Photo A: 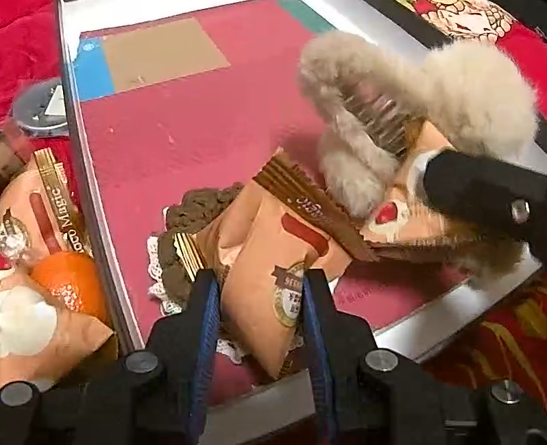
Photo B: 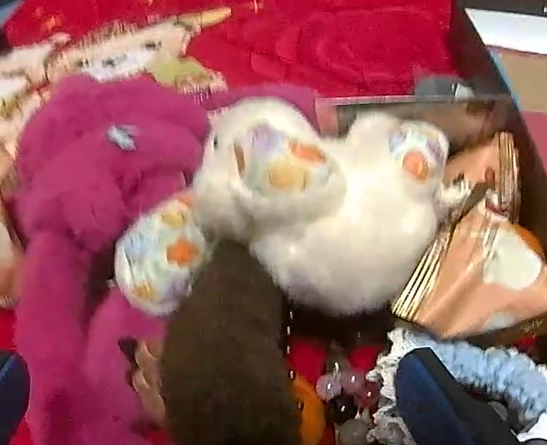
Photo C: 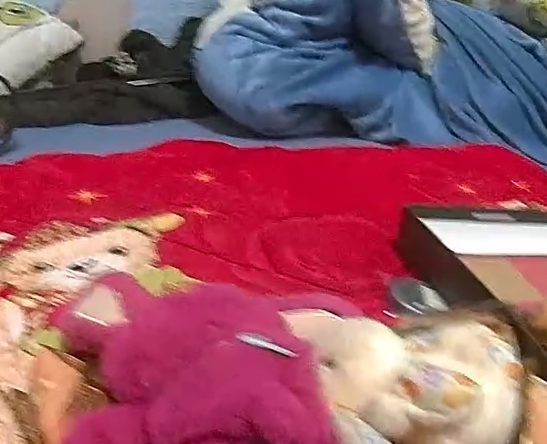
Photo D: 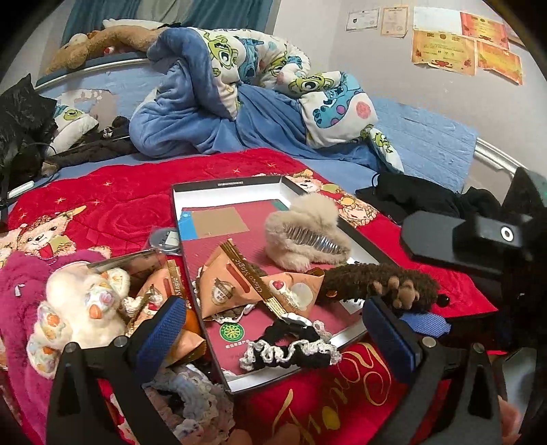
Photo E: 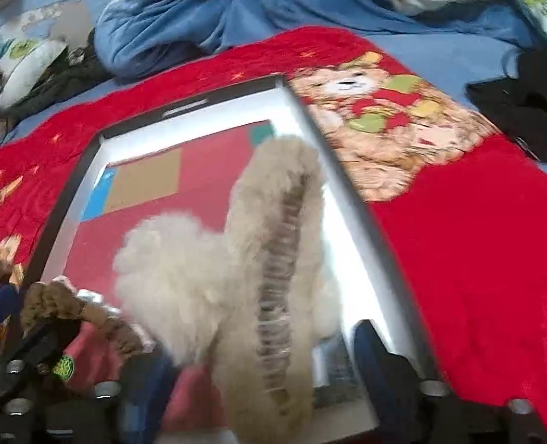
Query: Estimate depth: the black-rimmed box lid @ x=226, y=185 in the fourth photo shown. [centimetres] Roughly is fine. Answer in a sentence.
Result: The black-rimmed box lid @ x=226, y=185 in the fourth photo shown lies at roughly 36 cm from the camera.
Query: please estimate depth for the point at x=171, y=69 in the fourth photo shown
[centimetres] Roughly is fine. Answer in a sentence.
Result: The camera sees the point at x=171, y=69 in the fourth photo shown at a depth of 51 cm.
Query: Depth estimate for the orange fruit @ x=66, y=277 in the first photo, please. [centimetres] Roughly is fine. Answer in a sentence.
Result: From the lens, the orange fruit @ x=66, y=277 in the first photo is about 12 cm away.
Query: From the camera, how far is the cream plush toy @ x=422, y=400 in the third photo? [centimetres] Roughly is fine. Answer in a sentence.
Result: Looking through the camera, the cream plush toy @ x=422, y=400 in the third photo is about 18 cm away.
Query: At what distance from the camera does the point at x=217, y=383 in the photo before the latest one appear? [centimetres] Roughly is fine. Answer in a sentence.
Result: Measured from the camera, the point at x=217, y=383 in the photo before the latest one is 11 cm away.
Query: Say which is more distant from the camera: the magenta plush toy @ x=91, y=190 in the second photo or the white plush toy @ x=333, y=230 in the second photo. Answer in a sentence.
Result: When the magenta plush toy @ x=91, y=190 in the second photo and the white plush toy @ x=333, y=230 in the second photo are compared by camera distance, the farther is the magenta plush toy.
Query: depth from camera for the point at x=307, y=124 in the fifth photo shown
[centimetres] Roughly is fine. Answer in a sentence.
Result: The point at x=307, y=124 in the fifth photo shown sits 24 cm from the camera.
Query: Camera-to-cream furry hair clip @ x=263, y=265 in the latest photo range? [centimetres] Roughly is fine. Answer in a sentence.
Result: The distance from the camera to the cream furry hair clip @ x=263, y=265 in the latest photo is 12 cm.
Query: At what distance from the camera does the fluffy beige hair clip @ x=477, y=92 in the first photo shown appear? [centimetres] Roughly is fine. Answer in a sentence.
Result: The camera sees the fluffy beige hair clip @ x=477, y=92 in the first photo shown at a depth of 13 cm.
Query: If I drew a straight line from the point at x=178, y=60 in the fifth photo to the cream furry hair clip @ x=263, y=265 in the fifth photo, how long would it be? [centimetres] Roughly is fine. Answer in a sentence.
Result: The actual distance between the point at x=178, y=60 in the fifth photo and the cream furry hair clip @ x=263, y=265 in the fifth photo is close to 67 cm.
